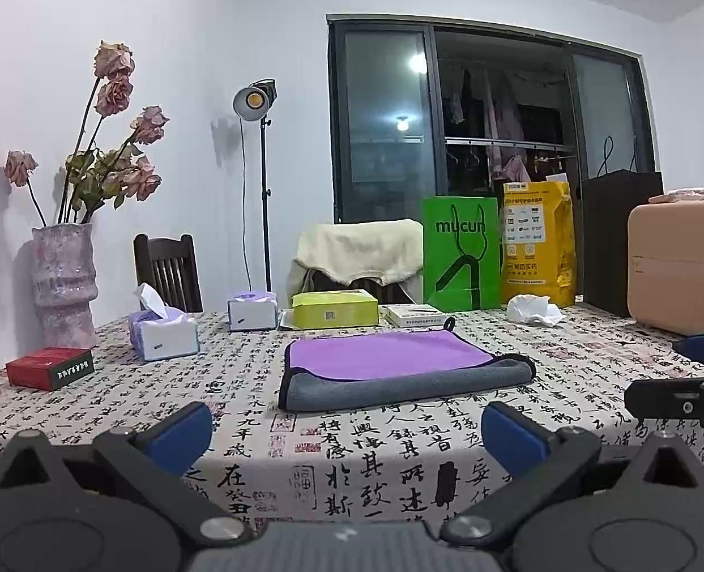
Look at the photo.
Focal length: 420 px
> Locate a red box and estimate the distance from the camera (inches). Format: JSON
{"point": [48, 368], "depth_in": 18}
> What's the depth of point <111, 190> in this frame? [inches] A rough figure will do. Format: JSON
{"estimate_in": 27}
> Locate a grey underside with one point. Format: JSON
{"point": [397, 390]}
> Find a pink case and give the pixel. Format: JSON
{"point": [702, 275]}
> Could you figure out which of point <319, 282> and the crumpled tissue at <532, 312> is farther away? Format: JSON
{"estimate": "point <319, 282>"}
